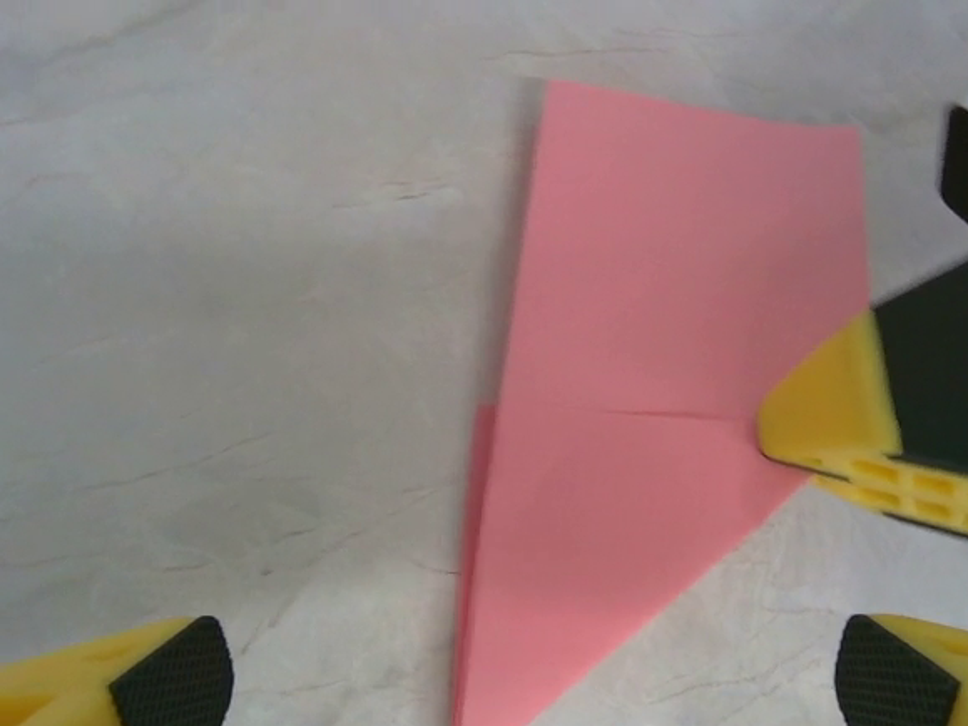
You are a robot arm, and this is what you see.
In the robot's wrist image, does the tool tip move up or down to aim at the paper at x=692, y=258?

up

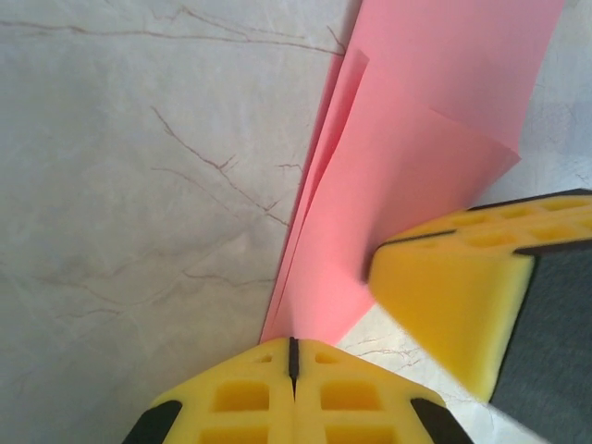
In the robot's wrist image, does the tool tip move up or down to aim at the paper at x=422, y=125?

up

